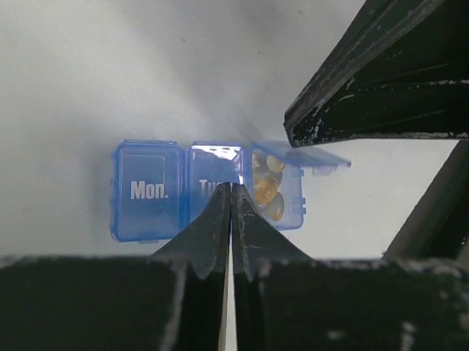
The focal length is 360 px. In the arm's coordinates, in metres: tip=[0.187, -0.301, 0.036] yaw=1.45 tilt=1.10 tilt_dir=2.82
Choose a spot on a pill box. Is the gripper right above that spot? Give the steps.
Pill box: pixel (164, 182)
Where the gripper would land: (225, 182)
Error right in the picture ≈ -0.026 m
Error up in the picture ≈ 0.000 m
Picture right, in the arm's axes = (cos(yaw), sin(yaw)) = (cos(1.45), sin(1.45)) = (0.121, 0.993)
Picture up, in the arm's axes = (-sin(yaw), cos(yaw)) = (-0.993, 0.121)
Move = error right · picture right + error up · picture up = -0.026 · (0.121, 0.993) + 0.000 · (-0.993, 0.121) = (-0.003, -0.026) m
Goal = tip + move = (0.187, -0.301) + (-0.003, -0.026) = (0.184, -0.327) m
Distance to move = √((-0.003)² + (-0.026)²) = 0.026 m
Lined up (within 0.02 m)? 0.026 ≥ 0.02, so no
